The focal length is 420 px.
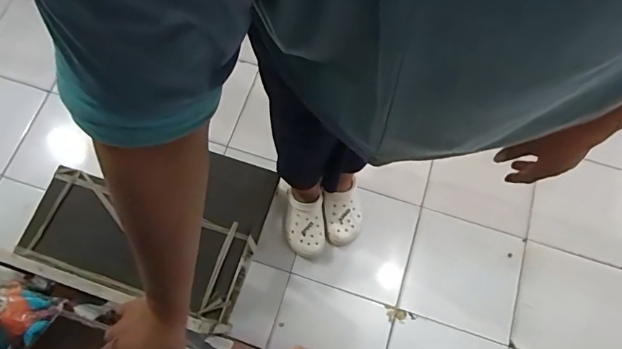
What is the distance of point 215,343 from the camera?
0.859m

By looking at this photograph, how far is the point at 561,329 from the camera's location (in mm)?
1150

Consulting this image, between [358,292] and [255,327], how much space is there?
292 millimetres

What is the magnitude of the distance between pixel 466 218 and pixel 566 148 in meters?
0.726

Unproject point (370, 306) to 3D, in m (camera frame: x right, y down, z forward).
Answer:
(0.158, 0.356, 1.116)

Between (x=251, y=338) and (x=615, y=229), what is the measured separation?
42.34 inches

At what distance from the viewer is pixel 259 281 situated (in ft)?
3.539

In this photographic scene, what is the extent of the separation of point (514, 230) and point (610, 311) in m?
0.317

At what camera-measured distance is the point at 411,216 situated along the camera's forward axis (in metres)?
1.188

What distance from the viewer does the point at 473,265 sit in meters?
1.163

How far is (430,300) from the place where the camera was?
44.20 inches

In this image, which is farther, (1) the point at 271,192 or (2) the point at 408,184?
(2) the point at 408,184

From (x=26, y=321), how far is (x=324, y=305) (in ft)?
2.480

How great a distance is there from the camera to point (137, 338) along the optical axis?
16.85 inches

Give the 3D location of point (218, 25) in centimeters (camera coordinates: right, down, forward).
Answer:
(-4.9, -7.8, 21.8)

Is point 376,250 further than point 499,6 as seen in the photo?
Yes

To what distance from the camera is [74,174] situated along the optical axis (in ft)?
2.800

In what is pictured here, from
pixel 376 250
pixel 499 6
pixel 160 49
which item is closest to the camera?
pixel 499 6

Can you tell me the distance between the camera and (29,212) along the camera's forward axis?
113.3 centimetres

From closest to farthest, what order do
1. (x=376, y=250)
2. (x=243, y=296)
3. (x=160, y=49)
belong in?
(x=160, y=49), (x=243, y=296), (x=376, y=250)

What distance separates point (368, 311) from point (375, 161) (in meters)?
0.805

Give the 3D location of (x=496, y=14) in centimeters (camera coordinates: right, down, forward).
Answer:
(8.2, -7.1, 19.5)

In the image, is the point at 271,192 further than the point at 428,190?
No
